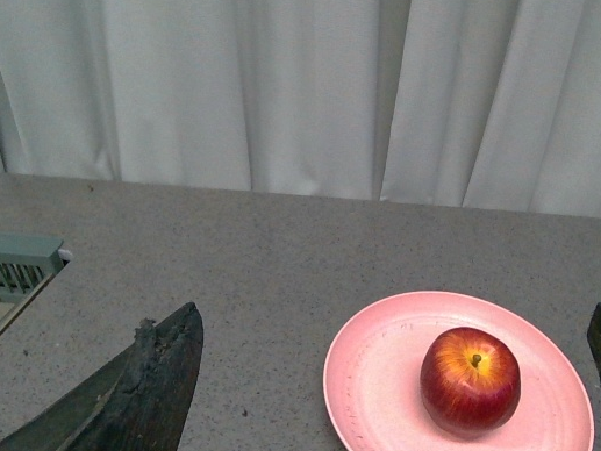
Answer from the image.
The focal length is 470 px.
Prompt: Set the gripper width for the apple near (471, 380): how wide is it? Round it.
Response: 3 inches

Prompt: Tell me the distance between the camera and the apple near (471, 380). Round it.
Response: 14 inches

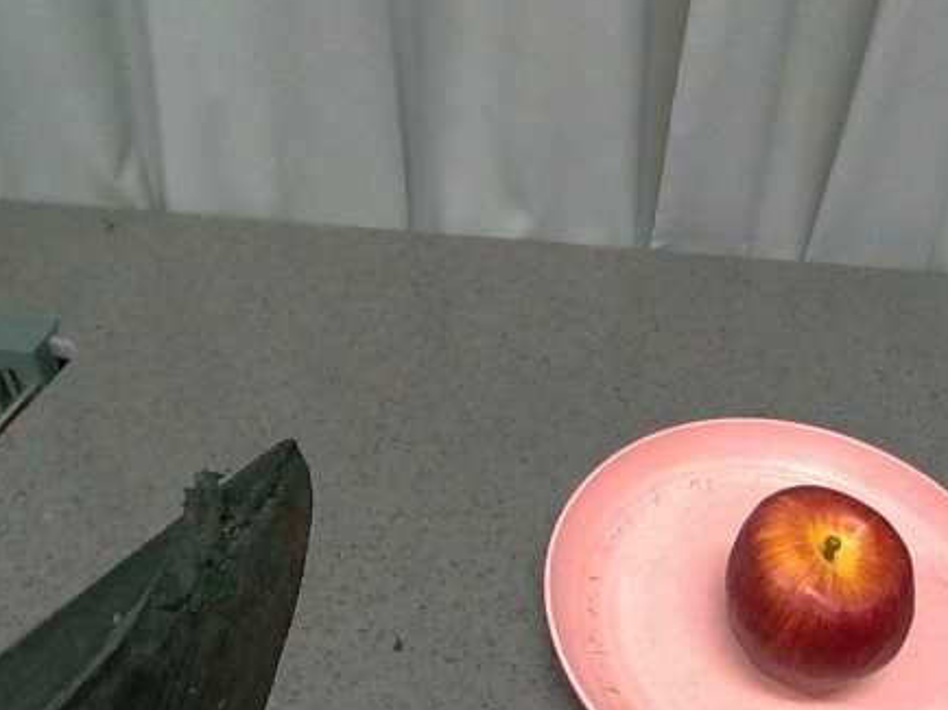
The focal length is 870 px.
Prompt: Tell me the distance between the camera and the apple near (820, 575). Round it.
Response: 14 inches

